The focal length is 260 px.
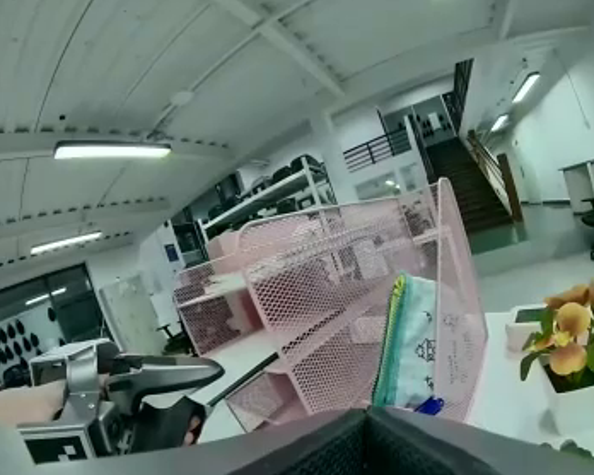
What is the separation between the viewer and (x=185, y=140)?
3.476 meters

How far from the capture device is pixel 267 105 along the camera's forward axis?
3.276 metres

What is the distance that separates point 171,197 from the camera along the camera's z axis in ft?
16.671

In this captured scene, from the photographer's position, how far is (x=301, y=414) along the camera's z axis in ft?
1.191

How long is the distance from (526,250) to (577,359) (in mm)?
3375

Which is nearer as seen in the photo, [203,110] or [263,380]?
[263,380]

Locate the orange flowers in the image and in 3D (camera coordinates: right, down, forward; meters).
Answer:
(581, 328), at (0.215, 0.065, 0.113)

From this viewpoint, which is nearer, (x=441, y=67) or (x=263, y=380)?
(x=263, y=380)

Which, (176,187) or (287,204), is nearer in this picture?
(287,204)

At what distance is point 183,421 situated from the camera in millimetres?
194

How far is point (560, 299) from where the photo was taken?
155mm

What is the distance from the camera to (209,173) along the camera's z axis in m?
4.422

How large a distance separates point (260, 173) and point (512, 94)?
4.866 metres

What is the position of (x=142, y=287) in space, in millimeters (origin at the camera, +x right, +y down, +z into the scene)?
(-3442, 994, 5533)

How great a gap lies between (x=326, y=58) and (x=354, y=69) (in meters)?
0.460

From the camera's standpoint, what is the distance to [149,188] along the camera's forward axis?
4.365m

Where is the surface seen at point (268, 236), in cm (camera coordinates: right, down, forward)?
(-2.5, -0.1, 23.3)

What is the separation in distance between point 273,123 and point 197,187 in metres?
1.846
